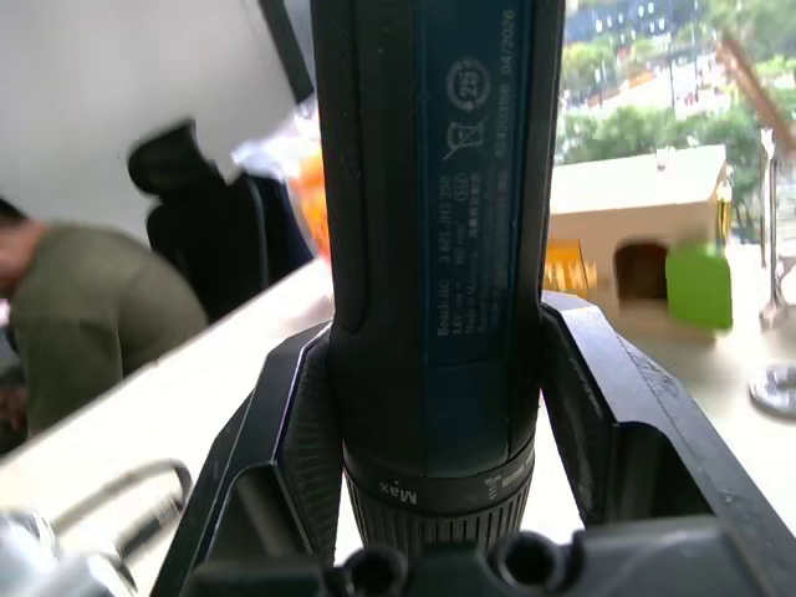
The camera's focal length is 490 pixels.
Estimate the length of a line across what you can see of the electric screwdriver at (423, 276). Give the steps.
Actual span ≈ 3.1 cm
Endpoints: (333, 276), (539, 276)
Span in pixels = 539 - 333 = 206 px
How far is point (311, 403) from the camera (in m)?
0.072
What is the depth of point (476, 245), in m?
0.066
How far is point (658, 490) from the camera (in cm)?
6.0
